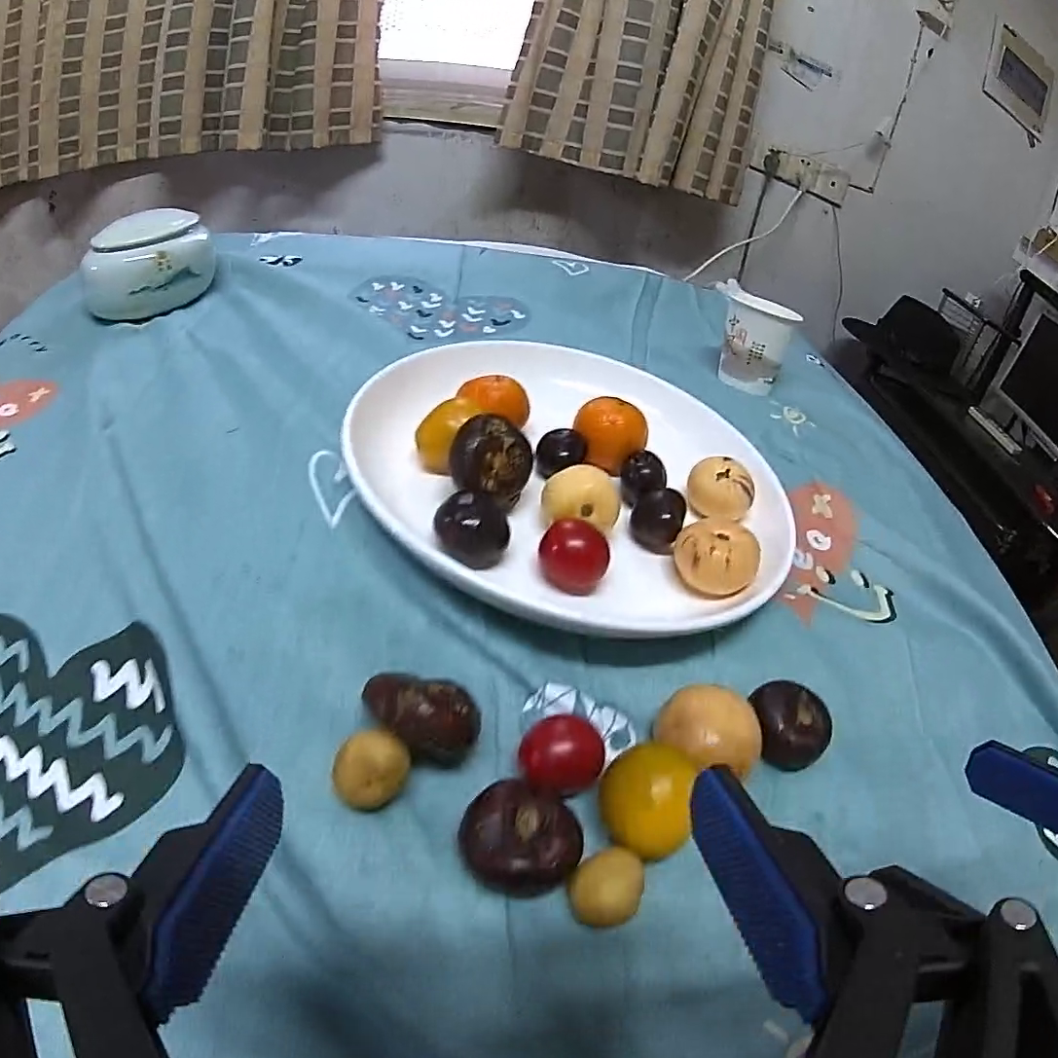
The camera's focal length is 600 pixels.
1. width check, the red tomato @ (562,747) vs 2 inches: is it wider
Nope
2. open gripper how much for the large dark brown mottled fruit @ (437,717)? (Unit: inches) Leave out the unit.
1.0
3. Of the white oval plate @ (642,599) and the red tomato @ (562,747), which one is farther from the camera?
white oval plate
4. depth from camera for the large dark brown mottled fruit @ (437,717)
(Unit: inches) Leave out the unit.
7.8
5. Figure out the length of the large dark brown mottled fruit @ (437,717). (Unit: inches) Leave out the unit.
1.5
